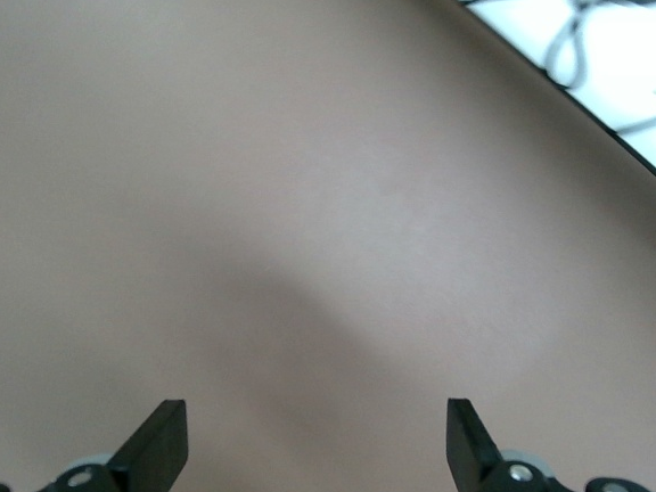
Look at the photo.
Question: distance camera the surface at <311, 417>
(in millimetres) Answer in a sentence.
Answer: As far as I can tell, the surface at <311, 417> is 470 mm from the camera.

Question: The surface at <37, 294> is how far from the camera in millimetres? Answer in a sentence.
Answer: The camera depth at the surface at <37, 294> is 495 mm.

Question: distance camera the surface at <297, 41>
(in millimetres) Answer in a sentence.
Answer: In this image, the depth of the surface at <297, 41> is roughly 473 mm.

